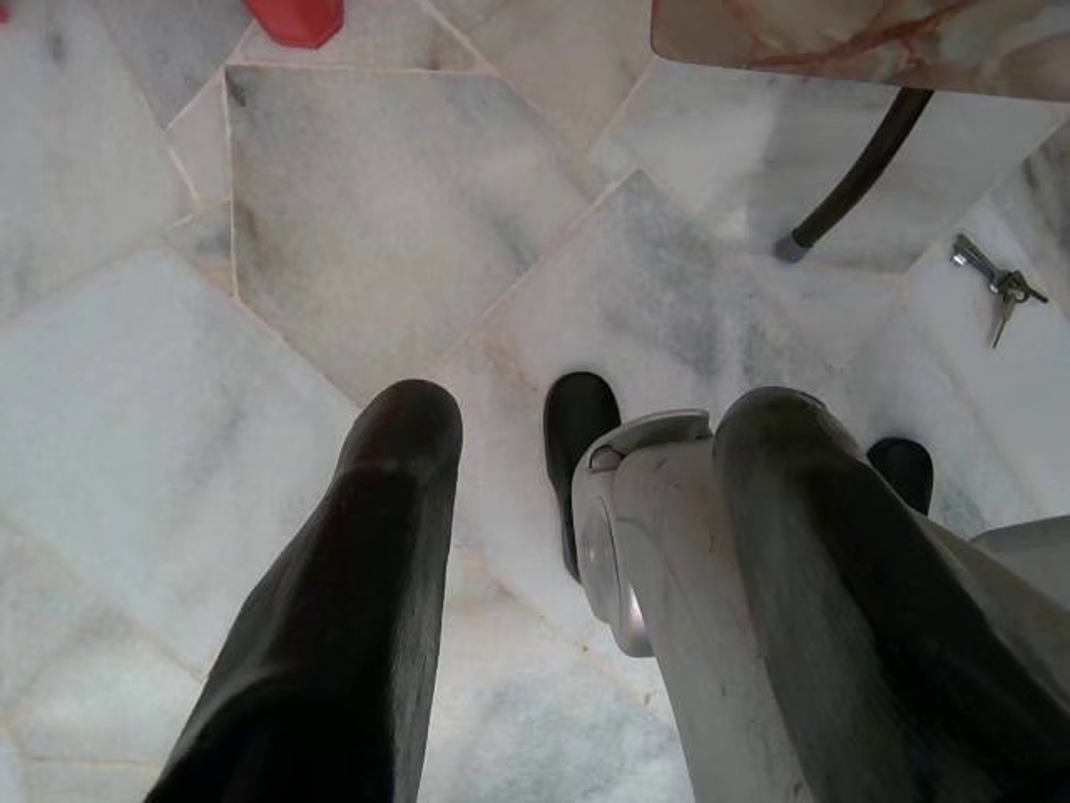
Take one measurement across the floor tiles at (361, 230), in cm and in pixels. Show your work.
True span: about 30.6 cm
Edges: (234, 230), (567, 230)
Span in pixels = 567 - 234 = 333 px
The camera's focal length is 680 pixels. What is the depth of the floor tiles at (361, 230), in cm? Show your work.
Distance = focal length * true span / span in pixels = 680 * 30.6 / 333 = 62.5 cm
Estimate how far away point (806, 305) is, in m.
0.647
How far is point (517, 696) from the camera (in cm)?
64.5
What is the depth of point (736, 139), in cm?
63.9
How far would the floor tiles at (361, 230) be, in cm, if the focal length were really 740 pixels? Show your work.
Distance = focal length * true span / span in pixels = 740 * 30.6 / 333 = 68.0 cm
